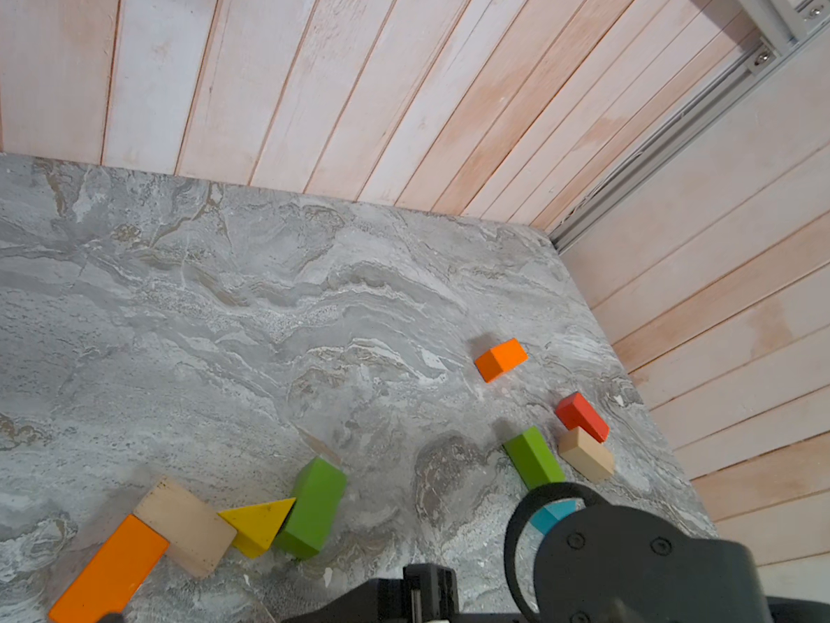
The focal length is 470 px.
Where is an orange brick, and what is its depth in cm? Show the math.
Pixel: (102, 589)
Opposite edges: (88, 563), (131, 598)
Apparent size = sqrt((131 - 88)^2 + (598 - 563)^2) = 55 px
Physical size ≈ 2.9 cm
Depth = focal length * physical size / apparent size = 470 * 2.9 / 55 = 24.8 cm
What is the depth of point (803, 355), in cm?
63.4
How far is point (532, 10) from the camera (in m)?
0.46
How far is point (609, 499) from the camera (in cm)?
56.2
